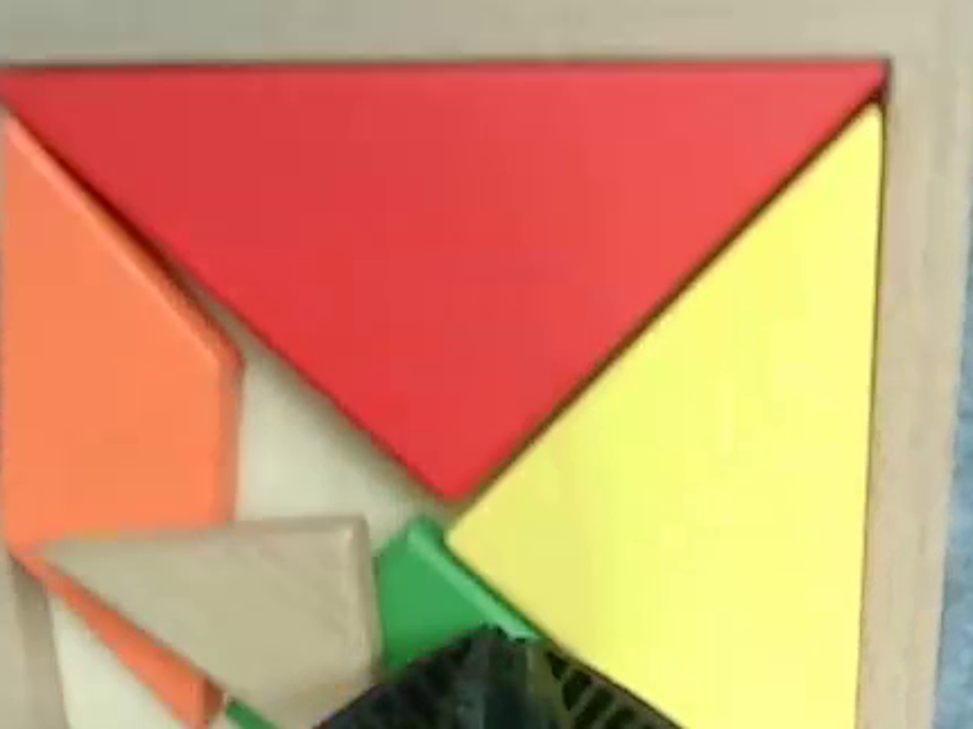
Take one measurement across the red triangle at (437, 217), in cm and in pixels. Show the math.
Actual size ≈ 4.6 cm
Edge pixels: (436, 67), (440, 493)
Size in the image = √((440 − 436)² + (493 − 67)²) = 426 px
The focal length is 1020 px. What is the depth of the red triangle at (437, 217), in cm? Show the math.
Distance = focal length × actual size ÷ size in the image = 1020 × 4.6 ÷ 426 = 11.0 cm
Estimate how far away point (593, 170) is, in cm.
11.0
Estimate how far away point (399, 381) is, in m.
0.12
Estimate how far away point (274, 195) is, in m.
0.11
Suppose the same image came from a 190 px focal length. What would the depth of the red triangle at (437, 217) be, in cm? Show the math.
Distance = focal length × actual size ÷ size in the image = 190 × 4.6 ÷ 426 = 2.1 cm
